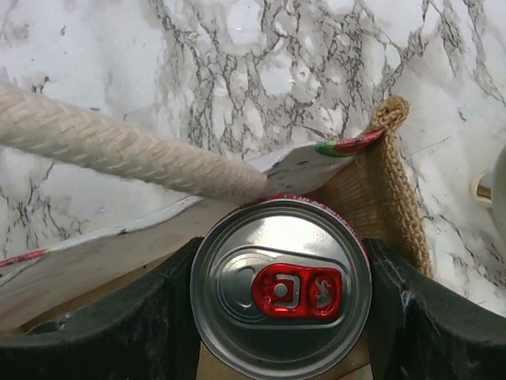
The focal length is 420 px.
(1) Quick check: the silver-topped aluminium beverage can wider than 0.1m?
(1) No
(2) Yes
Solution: 1
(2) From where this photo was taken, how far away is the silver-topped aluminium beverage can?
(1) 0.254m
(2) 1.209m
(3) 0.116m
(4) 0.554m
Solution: 3
